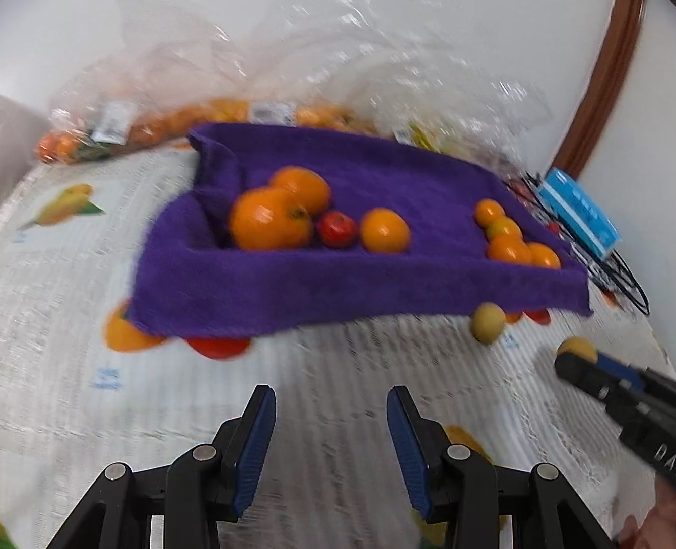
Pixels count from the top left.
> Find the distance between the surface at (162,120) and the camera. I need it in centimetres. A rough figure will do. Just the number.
28
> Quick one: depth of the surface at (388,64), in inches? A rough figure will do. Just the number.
12
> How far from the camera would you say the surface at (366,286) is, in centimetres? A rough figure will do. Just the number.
16
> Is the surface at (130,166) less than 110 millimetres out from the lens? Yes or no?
No
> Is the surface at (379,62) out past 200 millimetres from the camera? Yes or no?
Yes
